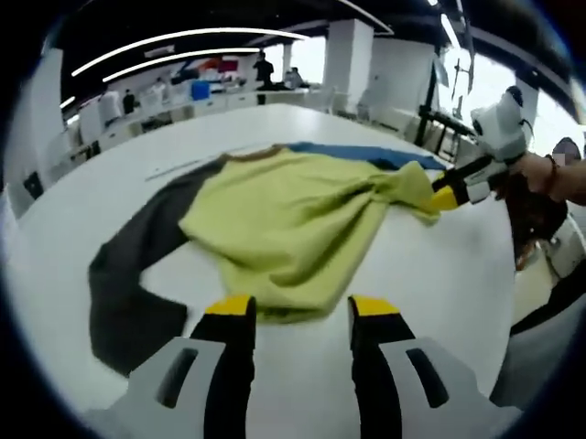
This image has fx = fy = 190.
[request] How far are the white table @ (439,274) and the long-sleeved shirt @ (284,219) from each other in cm?
[reply] Around 18.4 cm.
[request] how much behind the white table @ (439,274) is point (245,79)
Answer in cm.
[reply] Around 416.5 cm.
[request] How much distance separates the camera from the long-sleeved shirt @ (284,219) in cm?
[reply] Around 21.3 cm.
[request] What's the camera's distance to point (406,89) in cm?
[reply] Around 315.8 cm.
